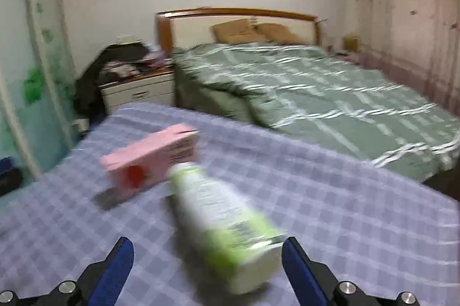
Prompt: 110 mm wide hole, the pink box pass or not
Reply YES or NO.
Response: YES

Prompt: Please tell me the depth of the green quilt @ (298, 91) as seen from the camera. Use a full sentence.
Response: From where the picture was taken, the green quilt is about 1031 mm away.

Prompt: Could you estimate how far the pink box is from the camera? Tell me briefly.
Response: The pink box sits 264 mm from the camera.

